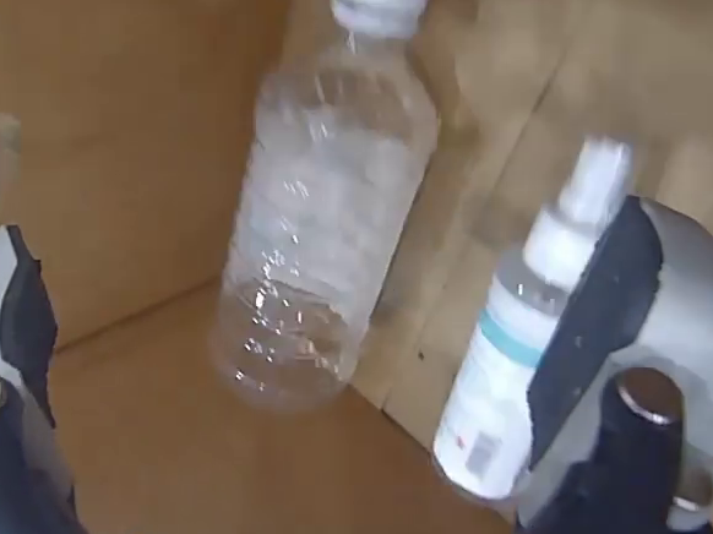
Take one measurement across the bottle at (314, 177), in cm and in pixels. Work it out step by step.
Physical span: about 6.3 cm
Opposite edges: (251, 155), (408, 211)
Span in the image = sqrt((408 - 251)^2 + (211 - 155)^2) = 167 px
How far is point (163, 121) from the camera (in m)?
0.233
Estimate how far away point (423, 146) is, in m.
0.209
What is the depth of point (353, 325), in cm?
24.4
